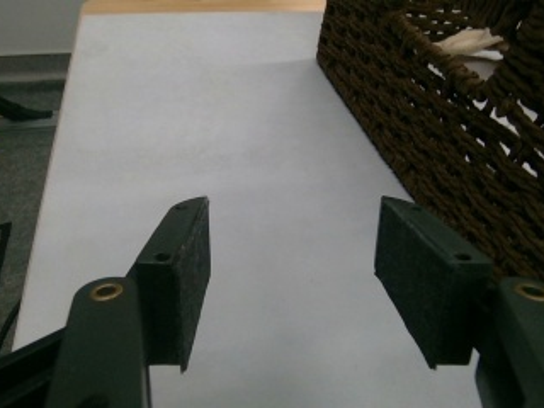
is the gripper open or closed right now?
The gripper is open.
Q: distance between point (230,356) and the spot at (468,41) (cm)? Tell me briefly.
Just about 27.3 cm.
Looking at this photo, is point (240,189) farther from the camera than the spot at (468,41)? (yes/no)
No.
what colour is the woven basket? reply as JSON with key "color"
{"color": "brown"}
Give me the depth of point (101,226). Report lengths in cm. Tell me briefly.
Roughly 18.8 cm.
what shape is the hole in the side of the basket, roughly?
roughly oval
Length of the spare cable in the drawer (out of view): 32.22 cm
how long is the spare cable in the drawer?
The spare cable is 32.22 cm long.
For point (456,337) and point (230,356), whose distance to the camera is larger? Tell me briefly.
Point (230,356), I'd say.
